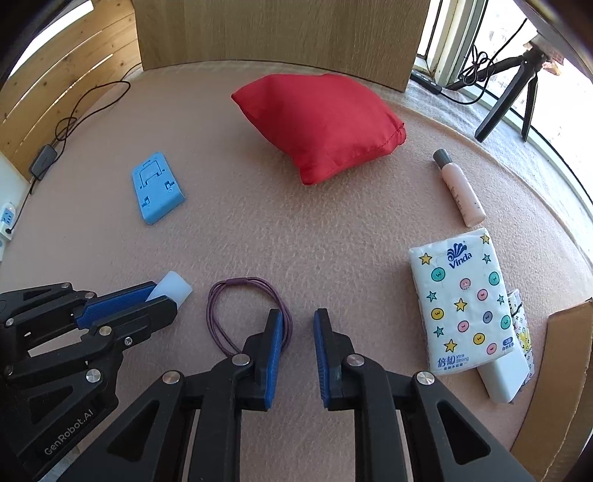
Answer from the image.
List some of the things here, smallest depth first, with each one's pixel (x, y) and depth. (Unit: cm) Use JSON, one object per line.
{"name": "white tissue pack", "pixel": [459, 283], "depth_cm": 9.7}
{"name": "red fabric pouch", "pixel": [328, 124], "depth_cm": 12.0}
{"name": "pink bottle", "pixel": [473, 213], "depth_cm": 13.2}
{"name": "blue plastic case", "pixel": [158, 192], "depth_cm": 15.1}

